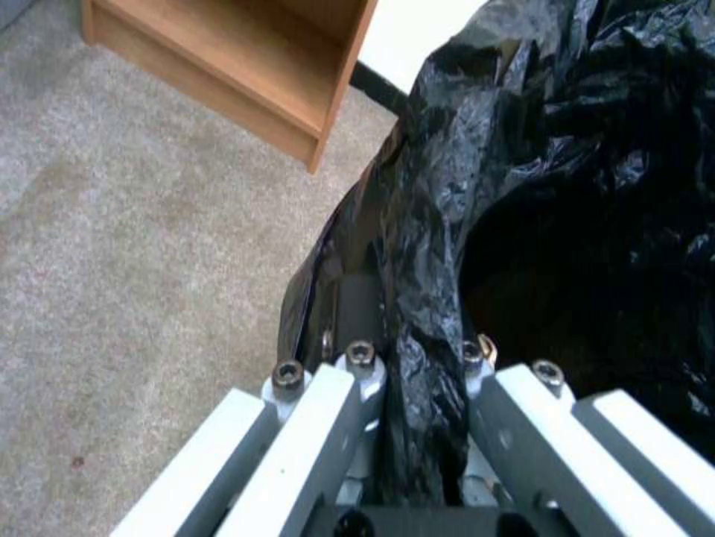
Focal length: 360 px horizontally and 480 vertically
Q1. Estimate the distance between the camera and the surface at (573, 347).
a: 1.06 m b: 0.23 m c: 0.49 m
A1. b

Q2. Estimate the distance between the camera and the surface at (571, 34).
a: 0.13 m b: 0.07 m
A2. a

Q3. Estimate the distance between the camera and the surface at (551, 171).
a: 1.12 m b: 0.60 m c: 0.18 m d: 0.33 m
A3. c

